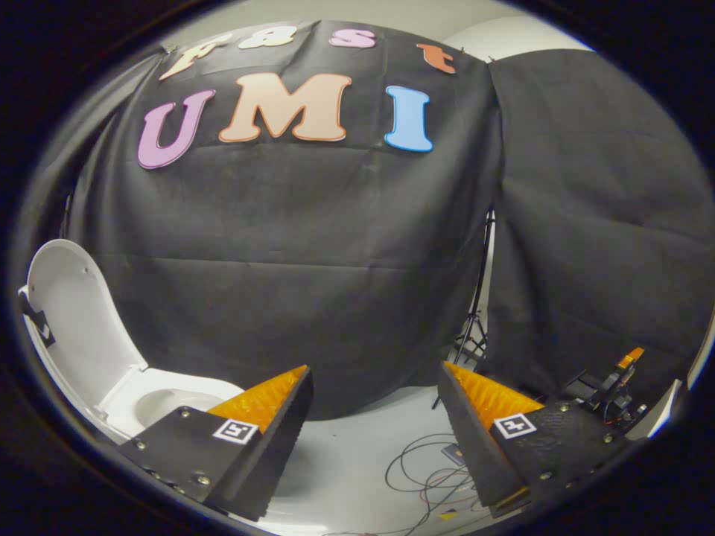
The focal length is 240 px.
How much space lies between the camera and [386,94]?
0.61 m

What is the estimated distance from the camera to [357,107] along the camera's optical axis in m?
0.60

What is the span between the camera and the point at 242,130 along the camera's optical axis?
540mm

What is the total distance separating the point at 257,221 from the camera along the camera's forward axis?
620 millimetres

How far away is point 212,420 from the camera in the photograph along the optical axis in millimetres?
67

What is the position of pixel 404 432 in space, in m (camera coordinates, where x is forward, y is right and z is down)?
(0.706, 0.162, 0.712)

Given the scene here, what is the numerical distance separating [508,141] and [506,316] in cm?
79.1

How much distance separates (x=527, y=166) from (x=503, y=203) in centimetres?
19.8

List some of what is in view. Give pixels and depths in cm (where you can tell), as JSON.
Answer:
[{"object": "toilet bowl", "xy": [168, 399]}, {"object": "toilet lid", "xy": [76, 319]}, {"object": "stand", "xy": [473, 321], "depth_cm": 91.8}, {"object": "black booth wall", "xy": [310, 283], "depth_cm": 67.7}]

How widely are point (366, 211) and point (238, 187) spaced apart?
14.71 inches

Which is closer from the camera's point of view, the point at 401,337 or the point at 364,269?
the point at 364,269

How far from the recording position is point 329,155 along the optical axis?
0.63 m

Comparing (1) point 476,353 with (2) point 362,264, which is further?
(1) point 476,353

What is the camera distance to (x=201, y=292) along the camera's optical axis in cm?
61.3

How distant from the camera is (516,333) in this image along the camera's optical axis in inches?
28.61

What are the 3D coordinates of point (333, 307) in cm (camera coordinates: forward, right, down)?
(70.1, -7.2, 13.0)

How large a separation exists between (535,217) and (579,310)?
1.228 ft

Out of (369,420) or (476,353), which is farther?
(476,353)
